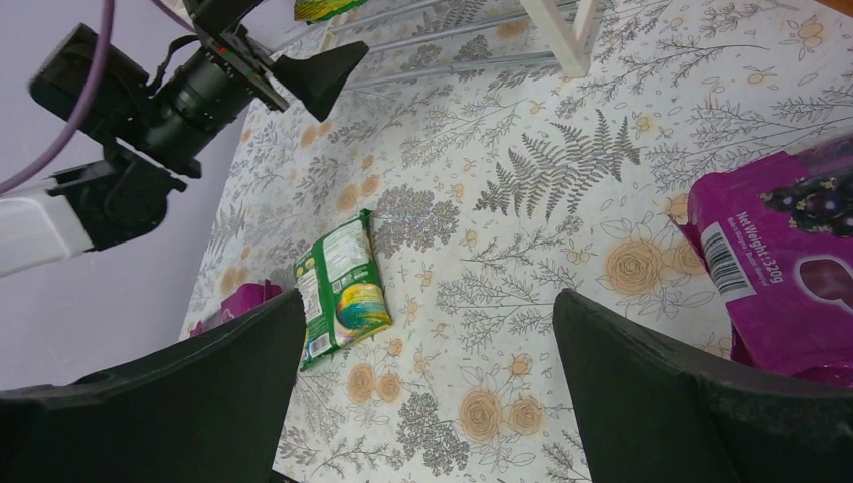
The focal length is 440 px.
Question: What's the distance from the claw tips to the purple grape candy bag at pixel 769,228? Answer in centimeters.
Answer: 18.7 centimeters

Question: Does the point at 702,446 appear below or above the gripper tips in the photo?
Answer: below

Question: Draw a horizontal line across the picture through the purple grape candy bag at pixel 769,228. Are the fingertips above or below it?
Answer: below

